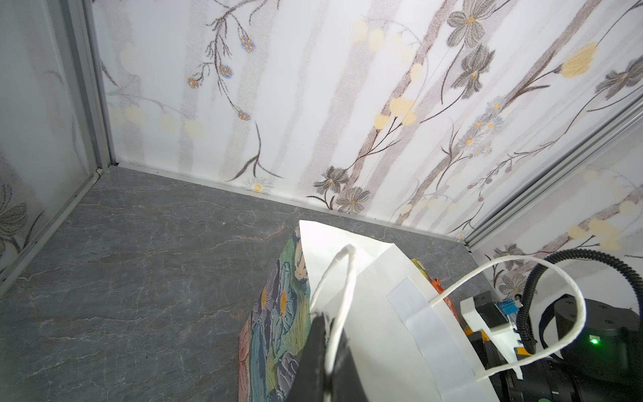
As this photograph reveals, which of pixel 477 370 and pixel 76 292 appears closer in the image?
pixel 477 370

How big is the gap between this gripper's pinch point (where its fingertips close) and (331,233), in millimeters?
122

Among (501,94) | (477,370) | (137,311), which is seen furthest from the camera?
(501,94)

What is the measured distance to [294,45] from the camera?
0.412 m

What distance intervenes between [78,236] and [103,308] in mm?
124

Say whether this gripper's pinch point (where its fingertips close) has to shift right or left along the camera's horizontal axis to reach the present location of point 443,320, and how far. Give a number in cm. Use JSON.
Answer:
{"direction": "right", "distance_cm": 11.7}

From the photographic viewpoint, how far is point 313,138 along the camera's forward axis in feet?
1.779

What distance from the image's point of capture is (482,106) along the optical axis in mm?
569

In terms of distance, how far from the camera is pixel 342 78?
0.467m

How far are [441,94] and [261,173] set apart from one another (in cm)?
47.4

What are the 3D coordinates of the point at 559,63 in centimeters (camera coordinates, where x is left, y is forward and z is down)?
(-54.1, 52.6, -29.8)

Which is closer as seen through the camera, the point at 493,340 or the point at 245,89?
the point at 493,340

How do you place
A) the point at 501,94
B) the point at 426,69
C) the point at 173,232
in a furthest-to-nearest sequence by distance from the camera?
the point at 501,94
the point at 426,69
the point at 173,232

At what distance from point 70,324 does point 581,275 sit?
1.135 m

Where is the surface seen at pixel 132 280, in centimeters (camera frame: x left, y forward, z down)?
(30.2, 34.4, 11.7)

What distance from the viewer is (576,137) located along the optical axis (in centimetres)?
69.3

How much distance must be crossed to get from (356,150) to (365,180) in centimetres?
10.2

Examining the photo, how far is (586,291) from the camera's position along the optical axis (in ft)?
2.109

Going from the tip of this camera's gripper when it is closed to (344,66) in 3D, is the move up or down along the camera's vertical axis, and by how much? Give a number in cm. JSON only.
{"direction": "up", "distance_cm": 30.1}

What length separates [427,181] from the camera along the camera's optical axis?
70.6 centimetres

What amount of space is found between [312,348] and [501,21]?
63.9cm

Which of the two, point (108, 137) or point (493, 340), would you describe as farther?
point (108, 137)

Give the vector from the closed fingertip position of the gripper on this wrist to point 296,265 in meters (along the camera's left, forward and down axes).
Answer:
(0.026, 0.093, 0.001)

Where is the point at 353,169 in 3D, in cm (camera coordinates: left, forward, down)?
(-6.9, 62.4, -7.7)

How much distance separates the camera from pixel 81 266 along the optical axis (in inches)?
12.90

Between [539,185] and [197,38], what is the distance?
1.041 meters

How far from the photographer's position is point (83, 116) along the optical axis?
0.393m
